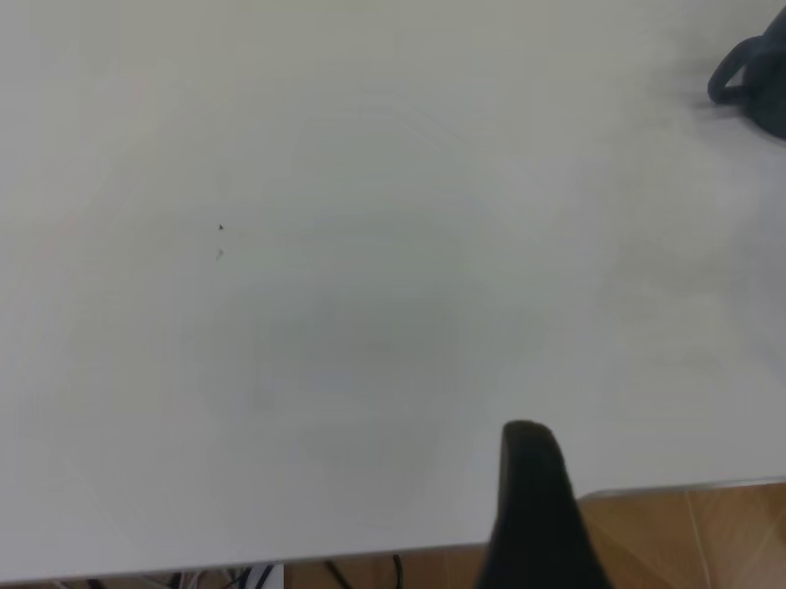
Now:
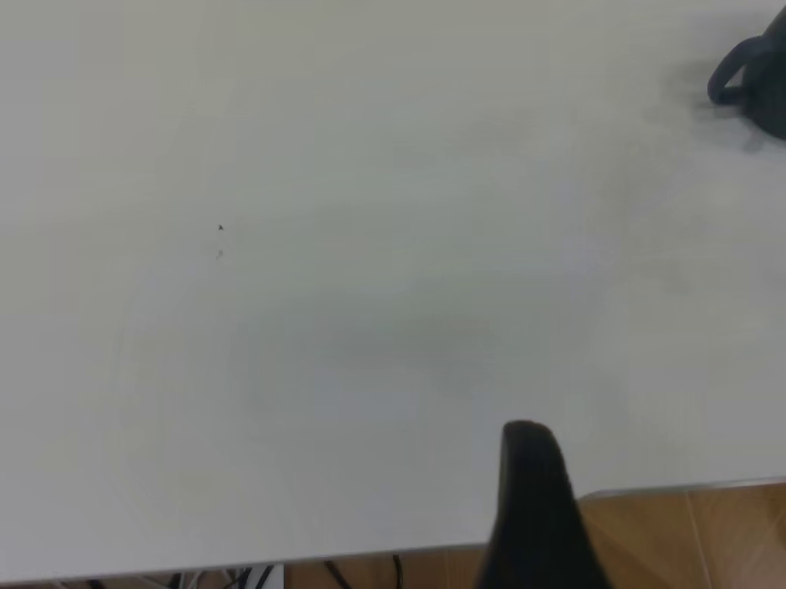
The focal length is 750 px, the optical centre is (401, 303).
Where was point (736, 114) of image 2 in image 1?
[736, 114]
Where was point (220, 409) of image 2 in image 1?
[221, 409]
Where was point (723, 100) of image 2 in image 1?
[724, 99]
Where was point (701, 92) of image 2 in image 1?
[702, 92]
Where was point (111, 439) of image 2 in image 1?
[112, 439]
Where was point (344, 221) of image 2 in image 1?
[345, 221]
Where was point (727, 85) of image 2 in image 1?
[728, 84]
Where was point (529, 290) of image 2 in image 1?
[530, 290]
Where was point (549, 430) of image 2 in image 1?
[549, 430]
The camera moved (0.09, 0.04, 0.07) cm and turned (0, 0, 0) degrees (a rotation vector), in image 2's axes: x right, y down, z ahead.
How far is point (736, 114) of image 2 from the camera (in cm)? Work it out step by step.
Same point in image 1: (736, 114)
Lens distortion: small
Corrected for the turn = (736, 114) rotated by (0, 0, 0) degrees = (736, 114)
Shift in x = 736 - 736 = 0 px, too small to triangulate
Estimated depth ≈ 58.9 cm
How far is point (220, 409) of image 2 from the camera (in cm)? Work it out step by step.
Same point in image 1: (221, 409)
Lens distortion: small
Corrected for the turn = (221, 409) rotated by (0, 0, 0) degrees = (221, 409)
Shift in x = 221 - 220 = 1 px, too small to triangulate
Estimated depth ≈ 49.0 cm
